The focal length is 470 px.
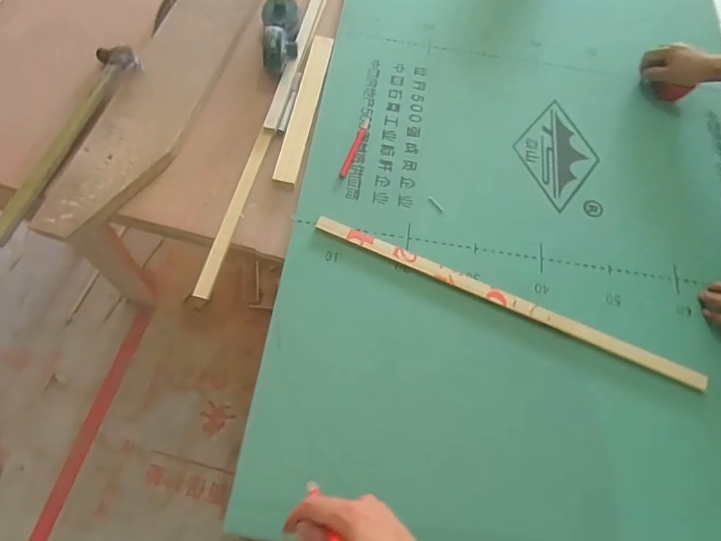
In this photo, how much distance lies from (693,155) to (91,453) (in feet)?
4.864

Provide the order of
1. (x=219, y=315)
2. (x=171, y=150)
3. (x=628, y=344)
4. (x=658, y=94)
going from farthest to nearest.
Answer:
(x=219, y=315) → (x=658, y=94) → (x=171, y=150) → (x=628, y=344)

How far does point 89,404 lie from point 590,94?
140.9 cm

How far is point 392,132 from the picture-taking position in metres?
0.771

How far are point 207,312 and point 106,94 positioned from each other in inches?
30.06

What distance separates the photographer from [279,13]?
0.833 m

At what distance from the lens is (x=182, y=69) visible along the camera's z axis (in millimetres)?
783

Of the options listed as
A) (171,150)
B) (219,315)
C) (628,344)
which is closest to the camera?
(628,344)

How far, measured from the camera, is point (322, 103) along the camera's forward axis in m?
0.786

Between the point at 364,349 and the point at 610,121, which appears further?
the point at 610,121

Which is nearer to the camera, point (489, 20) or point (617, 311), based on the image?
point (617, 311)

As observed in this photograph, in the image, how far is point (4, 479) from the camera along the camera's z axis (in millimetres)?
1181

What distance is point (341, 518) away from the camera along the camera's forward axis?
1.322ft

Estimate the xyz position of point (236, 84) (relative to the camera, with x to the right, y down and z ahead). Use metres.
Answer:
(-0.210, -0.314, 0.793)

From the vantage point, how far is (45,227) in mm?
647

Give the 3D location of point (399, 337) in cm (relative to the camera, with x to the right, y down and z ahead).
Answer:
(5.8, 9.9, 70.1)

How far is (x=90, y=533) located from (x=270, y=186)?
1034 millimetres

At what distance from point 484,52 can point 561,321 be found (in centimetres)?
51.1

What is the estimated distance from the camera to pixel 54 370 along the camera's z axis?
1315 mm

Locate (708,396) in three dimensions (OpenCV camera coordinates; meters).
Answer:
(0.454, 0.164, 0.614)

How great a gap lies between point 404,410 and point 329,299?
20.5cm

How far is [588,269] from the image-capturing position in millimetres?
687
